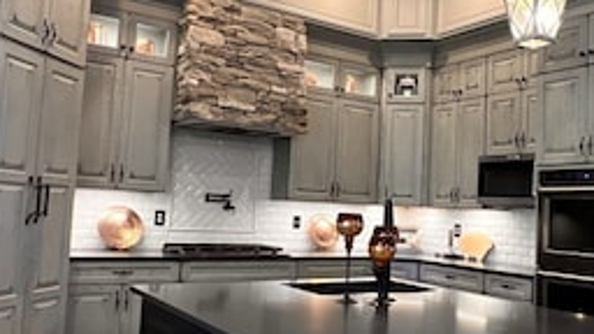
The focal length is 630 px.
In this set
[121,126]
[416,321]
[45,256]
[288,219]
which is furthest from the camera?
[288,219]

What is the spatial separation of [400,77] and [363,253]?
1.69 meters

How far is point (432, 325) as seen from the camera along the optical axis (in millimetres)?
2087

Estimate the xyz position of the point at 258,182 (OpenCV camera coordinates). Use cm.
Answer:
(-32, 13, 554)

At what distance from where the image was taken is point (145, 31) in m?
4.93

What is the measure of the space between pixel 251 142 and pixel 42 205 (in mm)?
2144

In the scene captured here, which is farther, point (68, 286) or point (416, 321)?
point (68, 286)

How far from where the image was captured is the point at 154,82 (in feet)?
15.7

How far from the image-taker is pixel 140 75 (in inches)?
187

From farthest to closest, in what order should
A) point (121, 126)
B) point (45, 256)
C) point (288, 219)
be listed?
point (288, 219) → point (121, 126) → point (45, 256)

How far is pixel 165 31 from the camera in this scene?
4.92 metres

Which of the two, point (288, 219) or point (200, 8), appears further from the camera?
point (288, 219)

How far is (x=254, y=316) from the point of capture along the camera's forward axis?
2133mm

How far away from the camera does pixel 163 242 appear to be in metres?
5.08

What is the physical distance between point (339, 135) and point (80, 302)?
2547mm

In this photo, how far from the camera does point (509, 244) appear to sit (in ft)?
17.1

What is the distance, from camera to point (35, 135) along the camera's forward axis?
3.62m

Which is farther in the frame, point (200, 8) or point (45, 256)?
point (200, 8)

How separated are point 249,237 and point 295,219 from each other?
1.58ft

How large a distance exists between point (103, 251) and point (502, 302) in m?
3.13

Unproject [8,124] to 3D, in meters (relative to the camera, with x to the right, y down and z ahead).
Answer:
(-1.50, -0.23, 3.41)

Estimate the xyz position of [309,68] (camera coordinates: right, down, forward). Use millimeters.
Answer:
(136, -896, 5698)

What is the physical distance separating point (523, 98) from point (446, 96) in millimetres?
876
